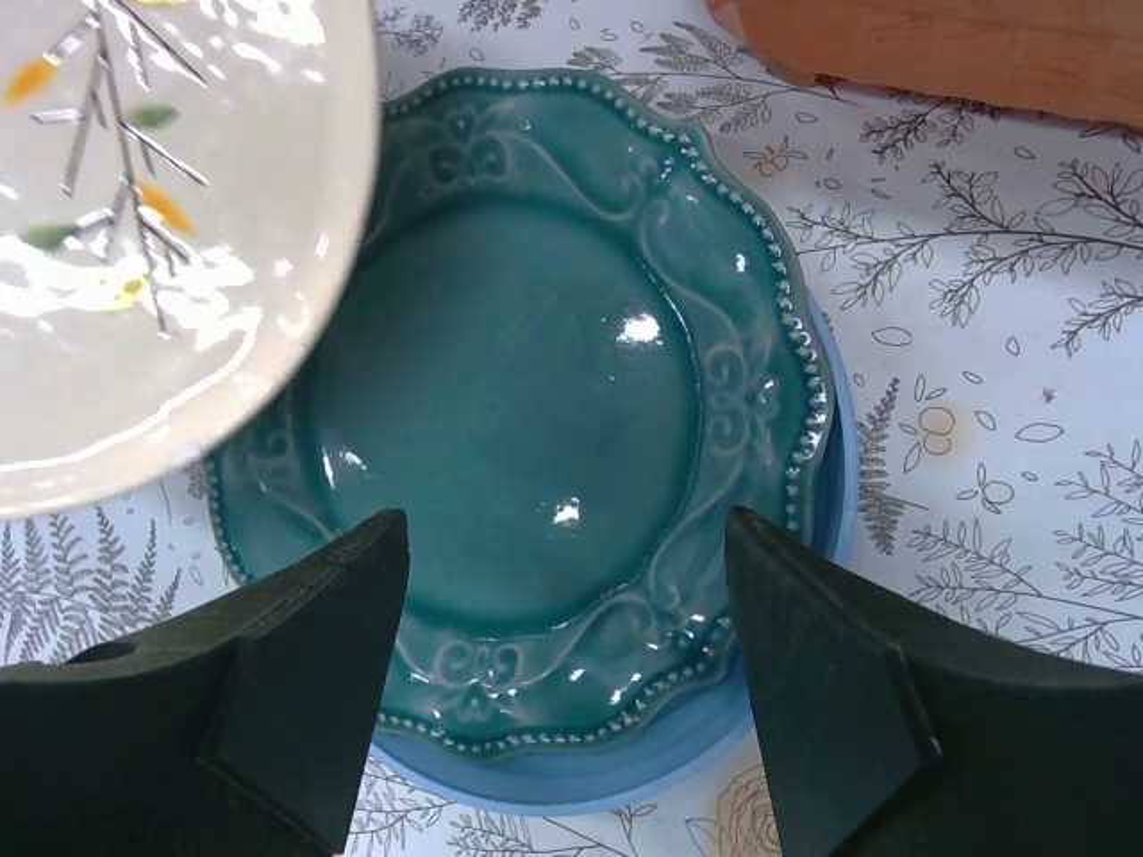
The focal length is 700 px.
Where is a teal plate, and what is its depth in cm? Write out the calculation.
Location: (565, 365)
Endpoints: (394, 730), (694, 129)
Size in the image = √((694 - 394)² + (730 - 129)²) = 672 px
True size ≈ 19.6 cm
Depth = focal length × true size / size in the image = 700 × 19.6 / 672 = 20.4 cm
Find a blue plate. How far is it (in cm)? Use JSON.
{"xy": [708, 722], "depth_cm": 18.3}
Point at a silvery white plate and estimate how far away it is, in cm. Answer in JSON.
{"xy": [181, 245], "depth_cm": 16.6}
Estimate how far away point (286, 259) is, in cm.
16.1
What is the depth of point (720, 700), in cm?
18.4
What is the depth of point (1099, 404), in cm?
17.9
